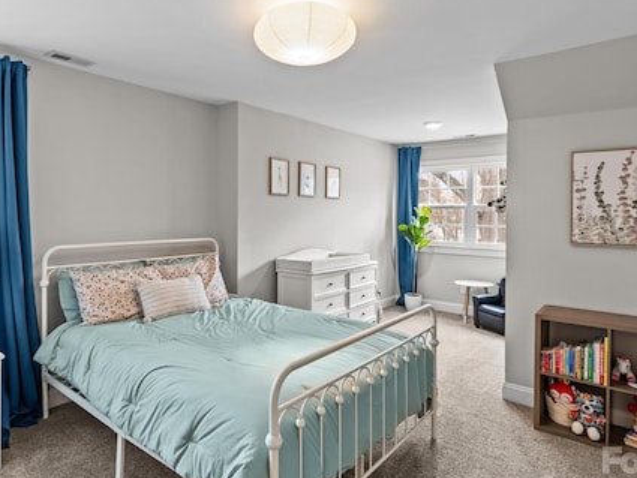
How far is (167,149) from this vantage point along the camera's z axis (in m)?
3.71

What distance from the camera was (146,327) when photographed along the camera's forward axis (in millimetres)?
2746

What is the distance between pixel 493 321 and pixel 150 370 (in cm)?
410

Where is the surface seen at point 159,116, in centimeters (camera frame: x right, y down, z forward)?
(-136, -105, 364)

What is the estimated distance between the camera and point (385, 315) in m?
6.13

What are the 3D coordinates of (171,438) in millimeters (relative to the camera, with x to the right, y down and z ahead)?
(-605, 811, 1814)

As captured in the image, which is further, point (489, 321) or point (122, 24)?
point (489, 321)

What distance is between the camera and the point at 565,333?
3.32m

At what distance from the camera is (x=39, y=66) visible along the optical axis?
285 cm

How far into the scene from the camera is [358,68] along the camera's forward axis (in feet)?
10.3

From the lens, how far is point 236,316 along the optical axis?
315cm

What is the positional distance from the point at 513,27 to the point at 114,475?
322 cm

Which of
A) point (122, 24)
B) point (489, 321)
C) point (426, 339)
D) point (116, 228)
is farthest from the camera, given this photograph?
point (489, 321)

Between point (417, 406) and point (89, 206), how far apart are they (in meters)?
2.61

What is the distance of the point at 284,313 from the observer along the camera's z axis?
3196 millimetres

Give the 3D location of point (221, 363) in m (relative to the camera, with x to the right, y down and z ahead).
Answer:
(-0.48, 0.60, 2.17)

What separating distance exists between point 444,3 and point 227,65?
1495 millimetres

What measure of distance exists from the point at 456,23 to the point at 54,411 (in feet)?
11.5

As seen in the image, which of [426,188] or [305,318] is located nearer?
[305,318]

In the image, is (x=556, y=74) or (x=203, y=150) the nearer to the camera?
(x=556, y=74)

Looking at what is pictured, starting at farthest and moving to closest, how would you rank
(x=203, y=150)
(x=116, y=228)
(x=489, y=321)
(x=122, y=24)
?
1. (x=489, y=321)
2. (x=203, y=150)
3. (x=116, y=228)
4. (x=122, y=24)

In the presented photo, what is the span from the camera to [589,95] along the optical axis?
119 inches

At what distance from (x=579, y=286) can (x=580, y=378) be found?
0.62m
